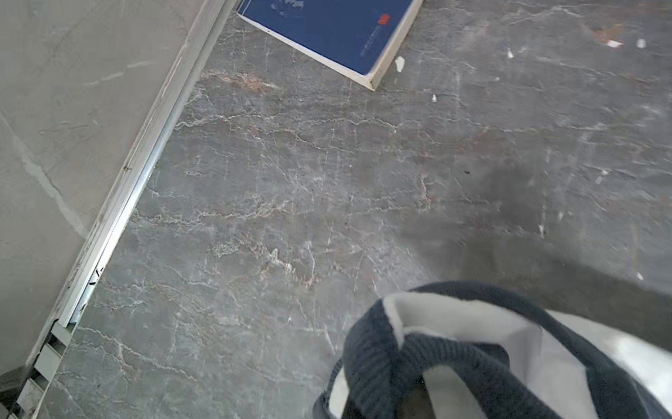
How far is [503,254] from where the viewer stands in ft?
0.655

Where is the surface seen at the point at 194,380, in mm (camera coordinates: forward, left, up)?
(268, 93, -109)

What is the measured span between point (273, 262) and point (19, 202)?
21.0 cm

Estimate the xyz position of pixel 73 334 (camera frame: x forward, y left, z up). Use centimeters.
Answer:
(31.6, 19.9, -9.0)

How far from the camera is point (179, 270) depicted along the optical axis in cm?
28.5

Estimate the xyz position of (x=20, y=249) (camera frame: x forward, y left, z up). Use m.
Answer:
(0.330, 0.249, -0.029)

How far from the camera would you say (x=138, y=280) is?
29.8 cm

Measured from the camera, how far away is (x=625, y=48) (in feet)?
0.607

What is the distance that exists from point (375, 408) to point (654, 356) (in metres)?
0.160

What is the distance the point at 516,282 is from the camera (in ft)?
0.641

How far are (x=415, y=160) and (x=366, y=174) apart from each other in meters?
0.034

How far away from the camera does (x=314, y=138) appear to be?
0.256 m

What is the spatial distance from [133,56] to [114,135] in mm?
67

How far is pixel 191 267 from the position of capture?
0.282 meters

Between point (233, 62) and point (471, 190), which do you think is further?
point (233, 62)

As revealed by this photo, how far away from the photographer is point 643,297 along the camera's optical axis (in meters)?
0.170

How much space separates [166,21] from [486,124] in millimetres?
280

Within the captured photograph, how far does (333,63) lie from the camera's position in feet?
0.790

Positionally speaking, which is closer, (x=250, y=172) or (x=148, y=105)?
(x=250, y=172)

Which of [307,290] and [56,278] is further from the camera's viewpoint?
[56,278]

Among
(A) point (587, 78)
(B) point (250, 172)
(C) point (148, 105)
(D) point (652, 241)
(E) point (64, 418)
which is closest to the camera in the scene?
(D) point (652, 241)

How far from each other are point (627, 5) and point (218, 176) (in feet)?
0.970

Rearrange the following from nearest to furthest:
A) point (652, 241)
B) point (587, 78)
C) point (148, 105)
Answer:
point (652, 241), point (587, 78), point (148, 105)
